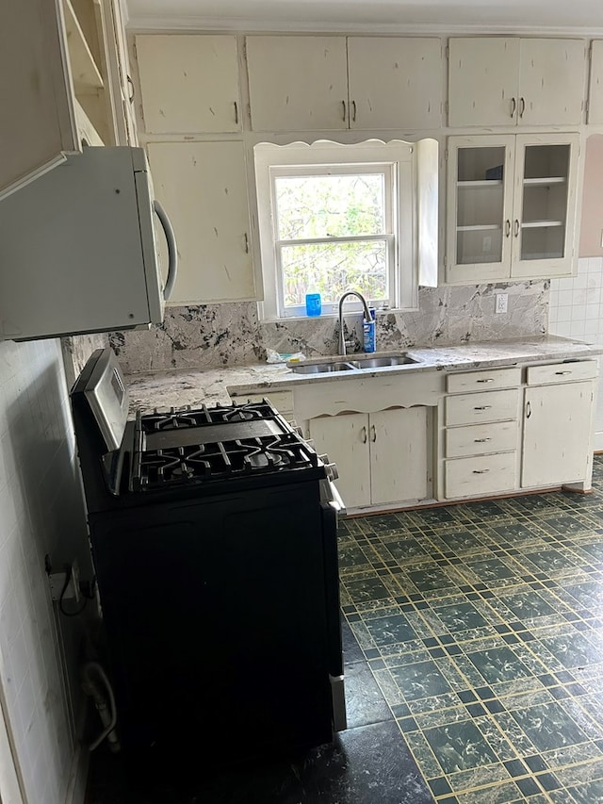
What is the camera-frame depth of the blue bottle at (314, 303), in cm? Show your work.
Opposite edges: (313, 292), (313, 317)
Actual size across the line of sight: about 15.3 cm
Size in the image = 317 - 292 = 25 px
Focal length: about 600 px
Depth = focal length * actual size / size in the image = 600 * 15.3 / 25 = 367.2 cm
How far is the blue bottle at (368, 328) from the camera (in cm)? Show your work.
Opposite edges: (369, 308), (370, 353)
Actual size across the line of sight: about 27.5 cm
Size in the image = sqrt((370 - 369)^2 + (353 - 308)^2) = 45 px
Depth = focal length * actual size / size in the image = 600 * 27.5 / 45 = 366.7 cm
